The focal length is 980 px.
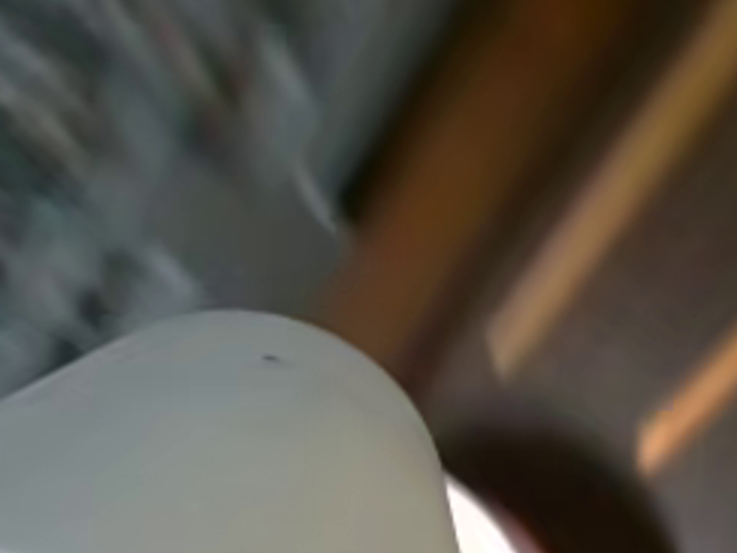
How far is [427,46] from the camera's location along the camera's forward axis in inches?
13.11

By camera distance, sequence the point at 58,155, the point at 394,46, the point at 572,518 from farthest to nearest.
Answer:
the point at 58,155 > the point at 394,46 > the point at 572,518

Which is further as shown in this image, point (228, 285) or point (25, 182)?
point (25, 182)

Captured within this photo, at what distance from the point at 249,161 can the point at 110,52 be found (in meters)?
0.15

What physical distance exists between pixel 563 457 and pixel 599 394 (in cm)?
2.3

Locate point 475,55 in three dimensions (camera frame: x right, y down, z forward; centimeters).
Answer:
(3.8, -7.5, 34.1)

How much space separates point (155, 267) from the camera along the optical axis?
306 mm

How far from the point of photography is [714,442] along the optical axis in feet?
0.88

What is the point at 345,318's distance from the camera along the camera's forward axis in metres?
0.35

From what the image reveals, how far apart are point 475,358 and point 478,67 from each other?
10.0 cm

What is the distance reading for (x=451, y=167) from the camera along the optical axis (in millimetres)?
338

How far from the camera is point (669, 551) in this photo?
0.27 metres

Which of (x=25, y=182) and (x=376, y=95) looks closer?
(x=376, y=95)

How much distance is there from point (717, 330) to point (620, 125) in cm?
7.3

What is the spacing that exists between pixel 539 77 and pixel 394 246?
7.5 centimetres

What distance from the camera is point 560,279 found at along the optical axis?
1.003 ft

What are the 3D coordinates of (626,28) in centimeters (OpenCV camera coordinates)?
(8.2, -7.8, 31.1)

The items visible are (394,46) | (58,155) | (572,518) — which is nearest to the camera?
(572,518)

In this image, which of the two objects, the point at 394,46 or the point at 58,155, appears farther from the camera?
the point at 58,155

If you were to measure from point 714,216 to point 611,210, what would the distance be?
0.106 ft

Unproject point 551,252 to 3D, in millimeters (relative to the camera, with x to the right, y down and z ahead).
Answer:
(58, -8, 310)

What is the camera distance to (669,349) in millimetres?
282

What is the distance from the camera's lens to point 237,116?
302mm
